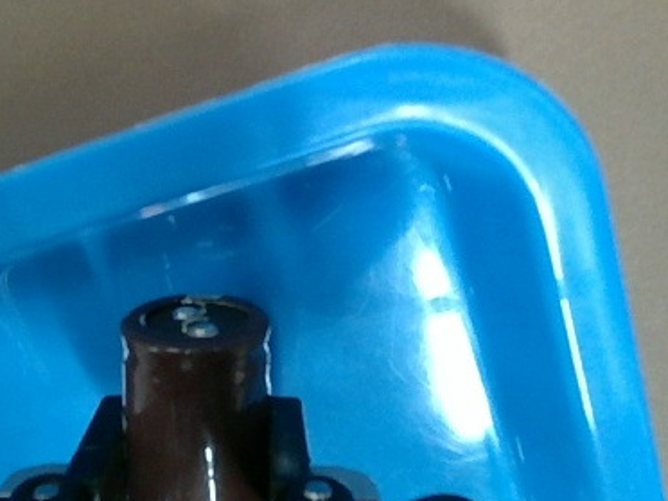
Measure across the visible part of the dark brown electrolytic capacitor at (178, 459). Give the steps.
Real span ≈ 2.7 cm
Edges: (127, 460), (266, 459)
Span in the image = √((266 − 127)² + (460 − 459)²) = 139 px
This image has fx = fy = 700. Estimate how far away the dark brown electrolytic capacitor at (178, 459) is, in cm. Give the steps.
Distance from the camera = focal length × real span / span in the image = 700 × 2.7 / 139 = 13.6 cm
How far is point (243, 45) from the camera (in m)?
0.15
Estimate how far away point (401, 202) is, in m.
0.15
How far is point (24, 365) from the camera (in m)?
0.17
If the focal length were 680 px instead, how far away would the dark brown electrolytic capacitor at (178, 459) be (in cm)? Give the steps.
Distance from the camera = focal length × real span / span in the image = 680 × 2.7 / 139 = 13.2 cm
